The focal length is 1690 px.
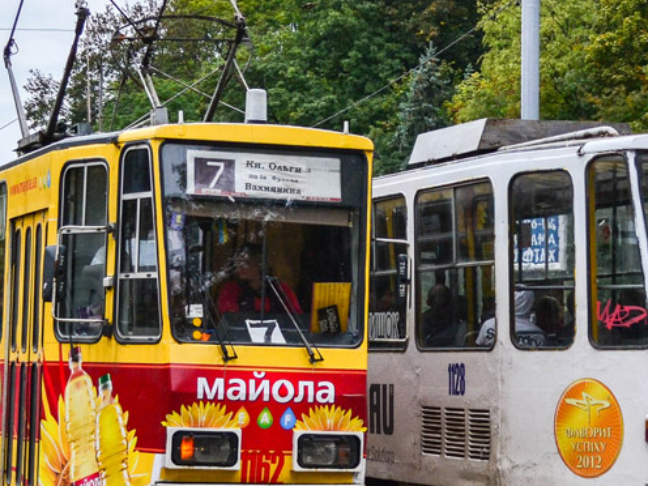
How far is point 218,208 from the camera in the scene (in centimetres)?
1105

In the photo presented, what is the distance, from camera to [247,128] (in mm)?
11181

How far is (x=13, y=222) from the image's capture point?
13071 mm

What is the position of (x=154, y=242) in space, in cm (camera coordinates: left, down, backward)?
(109, -1, -1095)

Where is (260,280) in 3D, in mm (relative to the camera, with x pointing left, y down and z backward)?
(413, 242, -11125)

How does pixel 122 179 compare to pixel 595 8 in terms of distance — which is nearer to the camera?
pixel 122 179

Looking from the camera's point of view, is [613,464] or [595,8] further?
[595,8]

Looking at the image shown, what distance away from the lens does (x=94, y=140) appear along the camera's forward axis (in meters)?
11.6

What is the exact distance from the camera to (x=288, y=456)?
35.9 feet

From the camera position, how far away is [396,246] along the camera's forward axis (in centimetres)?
1322

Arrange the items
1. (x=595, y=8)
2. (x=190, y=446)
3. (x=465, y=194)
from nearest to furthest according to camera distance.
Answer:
1. (x=190, y=446)
2. (x=465, y=194)
3. (x=595, y=8)

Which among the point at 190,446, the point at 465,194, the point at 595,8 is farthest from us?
the point at 595,8

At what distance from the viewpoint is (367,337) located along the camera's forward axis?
491 inches

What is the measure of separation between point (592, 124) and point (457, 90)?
4773 centimetres

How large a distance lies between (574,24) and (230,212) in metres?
50.8

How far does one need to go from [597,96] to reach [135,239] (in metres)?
47.6

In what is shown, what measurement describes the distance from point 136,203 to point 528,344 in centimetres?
288

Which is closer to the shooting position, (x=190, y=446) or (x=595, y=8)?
(x=190, y=446)

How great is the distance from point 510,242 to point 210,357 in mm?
2472

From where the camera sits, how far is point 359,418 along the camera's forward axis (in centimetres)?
1128

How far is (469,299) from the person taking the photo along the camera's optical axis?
1252cm

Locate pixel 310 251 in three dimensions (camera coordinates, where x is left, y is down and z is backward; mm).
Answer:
(90, 55, -11282)

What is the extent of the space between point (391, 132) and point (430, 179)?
5012 cm
